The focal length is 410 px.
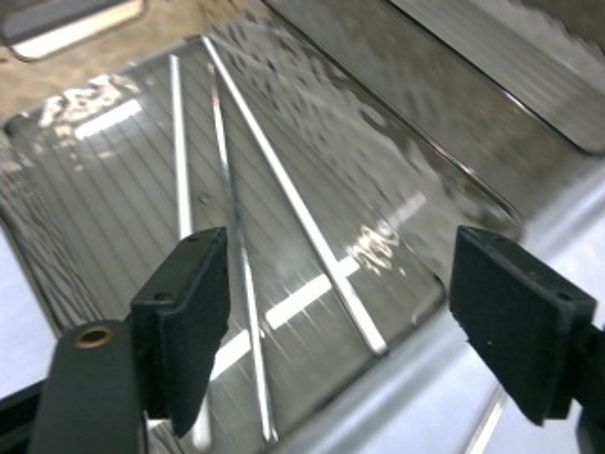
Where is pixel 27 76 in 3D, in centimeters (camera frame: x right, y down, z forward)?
(-17.3, -9.5, 25.8)

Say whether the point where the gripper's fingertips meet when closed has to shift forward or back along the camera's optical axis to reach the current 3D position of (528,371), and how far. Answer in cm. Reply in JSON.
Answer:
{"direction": "back", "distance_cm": 3.9}

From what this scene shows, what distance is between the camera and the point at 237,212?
0.774 feet

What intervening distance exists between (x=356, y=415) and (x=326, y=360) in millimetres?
28

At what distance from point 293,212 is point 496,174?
0.362 feet

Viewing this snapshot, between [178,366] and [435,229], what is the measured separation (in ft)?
0.518

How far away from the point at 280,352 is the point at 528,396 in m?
0.139

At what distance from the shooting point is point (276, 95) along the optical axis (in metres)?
0.259

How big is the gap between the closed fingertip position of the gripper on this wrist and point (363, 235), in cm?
12.0

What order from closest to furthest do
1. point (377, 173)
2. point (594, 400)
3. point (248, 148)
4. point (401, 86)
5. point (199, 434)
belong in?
point (594, 400)
point (199, 434)
point (377, 173)
point (401, 86)
point (248, 148)

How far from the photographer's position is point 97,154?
10.01 inches

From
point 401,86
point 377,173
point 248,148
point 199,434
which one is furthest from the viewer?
point 248,148

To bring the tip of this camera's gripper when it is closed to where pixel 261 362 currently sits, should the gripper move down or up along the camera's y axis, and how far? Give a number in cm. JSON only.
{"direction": "down", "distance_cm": 5.8}

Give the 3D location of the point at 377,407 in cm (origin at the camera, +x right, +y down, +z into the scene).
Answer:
(3.5, 8.4, 19.0)

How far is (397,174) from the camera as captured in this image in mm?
199

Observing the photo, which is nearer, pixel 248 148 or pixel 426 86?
pixel 426 86

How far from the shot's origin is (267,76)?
0.257 m

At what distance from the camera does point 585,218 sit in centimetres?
24.1

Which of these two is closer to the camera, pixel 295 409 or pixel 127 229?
pixel 295 409

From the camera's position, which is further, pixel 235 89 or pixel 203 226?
pixel 235 89

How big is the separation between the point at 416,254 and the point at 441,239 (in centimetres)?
2.7

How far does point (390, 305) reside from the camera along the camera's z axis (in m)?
0.213

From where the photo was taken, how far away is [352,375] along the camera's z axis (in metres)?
0.196

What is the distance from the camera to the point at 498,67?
0.980 feet

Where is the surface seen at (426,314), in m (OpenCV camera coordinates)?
(0.064, 0.045, 0.211)

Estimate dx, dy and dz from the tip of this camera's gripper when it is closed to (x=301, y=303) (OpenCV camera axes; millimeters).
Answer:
(-12, 32, 99)

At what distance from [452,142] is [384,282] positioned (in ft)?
0.283
